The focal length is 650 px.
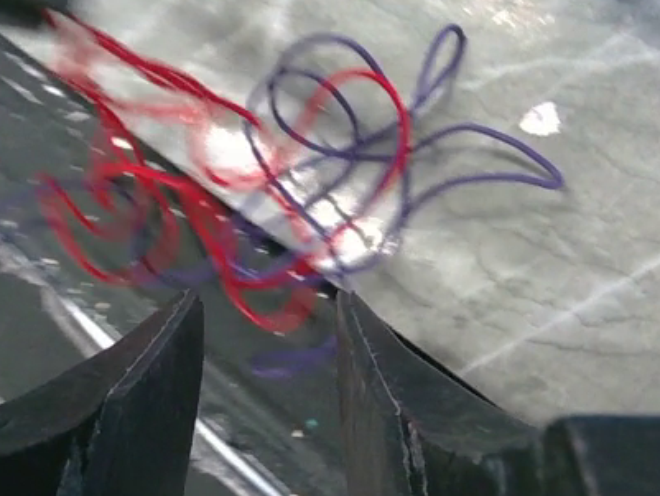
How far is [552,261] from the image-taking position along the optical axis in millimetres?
178

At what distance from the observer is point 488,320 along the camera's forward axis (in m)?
0.185

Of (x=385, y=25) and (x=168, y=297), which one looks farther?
(x=168, y=297)

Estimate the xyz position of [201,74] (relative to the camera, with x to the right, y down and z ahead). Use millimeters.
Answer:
(-43, -58, 212)

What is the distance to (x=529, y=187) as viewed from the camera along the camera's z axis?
0.179m

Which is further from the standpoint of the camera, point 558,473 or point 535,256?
point 535,256

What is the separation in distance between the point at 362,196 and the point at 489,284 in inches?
1.75

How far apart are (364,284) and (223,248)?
0.163 feet

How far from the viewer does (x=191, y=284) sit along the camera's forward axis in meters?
0.218

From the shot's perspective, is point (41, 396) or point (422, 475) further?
point (41, 396)

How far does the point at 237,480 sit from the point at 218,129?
115 mm

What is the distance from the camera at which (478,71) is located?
0.596 feet

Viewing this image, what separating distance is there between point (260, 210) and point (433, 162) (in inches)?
2.25

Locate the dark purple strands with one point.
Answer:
(486, 178)

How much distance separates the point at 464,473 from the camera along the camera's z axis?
43 millimetres

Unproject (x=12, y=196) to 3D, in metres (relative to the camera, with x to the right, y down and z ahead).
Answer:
(-0.123, -0.020, 0.243)

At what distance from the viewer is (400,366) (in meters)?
0.099

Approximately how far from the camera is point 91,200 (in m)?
0.231
